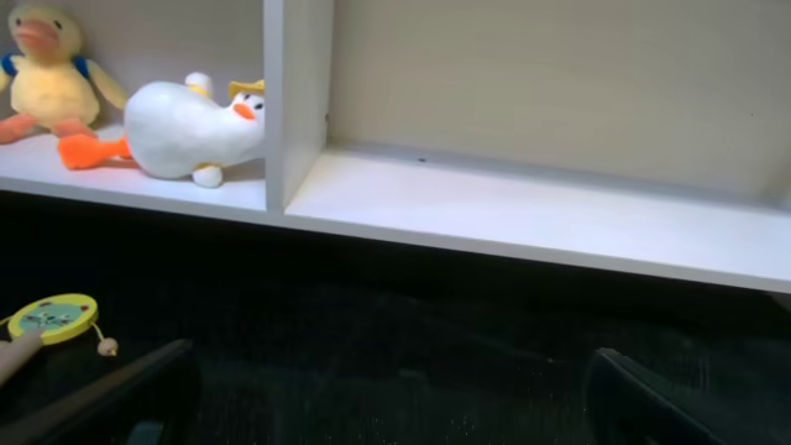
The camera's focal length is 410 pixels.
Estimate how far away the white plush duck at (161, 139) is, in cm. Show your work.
Real size ≈ 7.3 cm
Endpoints: (157, 176), (168, 82)
Size in the image = √((168 − 157)² + (176 − 82)²) = 95 px
Distance = focal length × real size ÷ size in the image = 410 × 7.3 ÷ 95 = 31.5 cm
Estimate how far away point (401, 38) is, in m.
0.43
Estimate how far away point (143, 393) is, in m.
0.08
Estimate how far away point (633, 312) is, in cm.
40.0
